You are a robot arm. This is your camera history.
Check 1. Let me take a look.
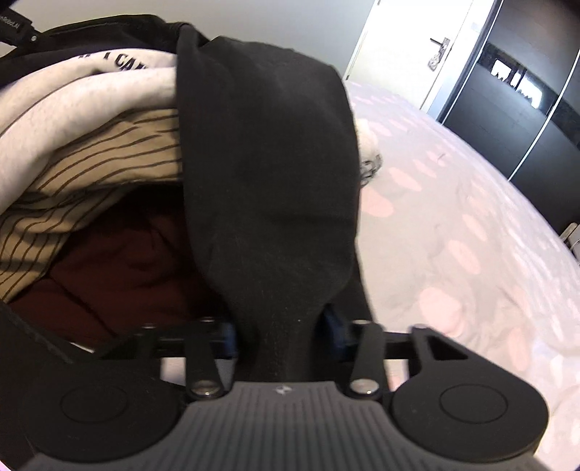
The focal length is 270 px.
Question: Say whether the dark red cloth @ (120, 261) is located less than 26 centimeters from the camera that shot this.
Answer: yep

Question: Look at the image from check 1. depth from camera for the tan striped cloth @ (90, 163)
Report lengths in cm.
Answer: 14.4 centimeters

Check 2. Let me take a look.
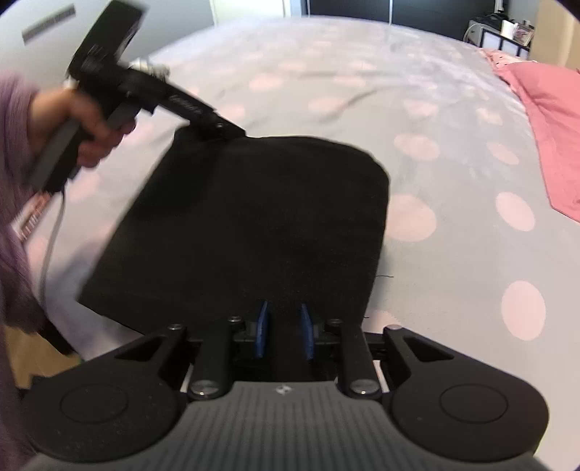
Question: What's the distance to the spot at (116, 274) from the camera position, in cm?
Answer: 17.9 centimeters

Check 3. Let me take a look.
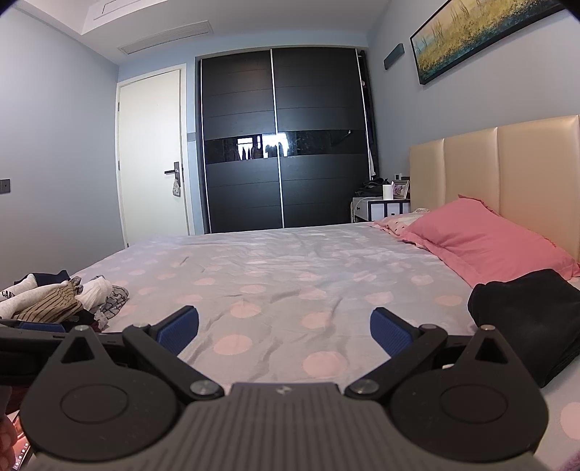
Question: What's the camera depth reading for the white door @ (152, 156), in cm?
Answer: 249.8 centimeters

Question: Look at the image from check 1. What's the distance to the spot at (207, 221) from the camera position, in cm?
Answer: 14.0 centimeters

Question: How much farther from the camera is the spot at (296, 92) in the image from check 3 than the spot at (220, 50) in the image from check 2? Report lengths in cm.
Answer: 170.8 centimeters

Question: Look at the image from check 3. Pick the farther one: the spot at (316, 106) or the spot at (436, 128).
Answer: the spot at (316, 106)

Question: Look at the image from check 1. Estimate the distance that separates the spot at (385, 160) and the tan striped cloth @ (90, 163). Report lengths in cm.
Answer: 50.8 centimeters

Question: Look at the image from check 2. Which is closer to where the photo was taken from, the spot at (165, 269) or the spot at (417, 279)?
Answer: the spot at (165, 269)

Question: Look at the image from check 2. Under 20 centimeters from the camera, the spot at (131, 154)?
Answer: nope

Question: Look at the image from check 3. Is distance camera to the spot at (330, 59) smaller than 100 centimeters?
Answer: nope

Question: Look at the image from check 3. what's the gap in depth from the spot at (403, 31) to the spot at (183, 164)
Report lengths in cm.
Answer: 99.8 centimeters

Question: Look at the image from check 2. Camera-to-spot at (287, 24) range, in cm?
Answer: 100.4 centimeters

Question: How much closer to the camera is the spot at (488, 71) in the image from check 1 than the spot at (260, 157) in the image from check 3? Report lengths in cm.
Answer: 121.5 centimeters

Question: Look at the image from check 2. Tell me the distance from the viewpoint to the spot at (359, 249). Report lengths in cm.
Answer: 16.3 centimeters

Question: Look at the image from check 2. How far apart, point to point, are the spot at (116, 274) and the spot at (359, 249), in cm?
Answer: 17.7 centimeters

